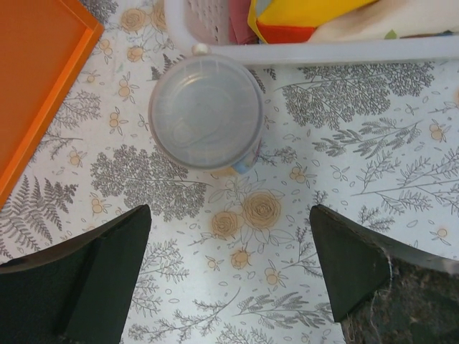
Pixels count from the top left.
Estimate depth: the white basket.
214 millimetres
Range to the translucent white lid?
154 millimetres
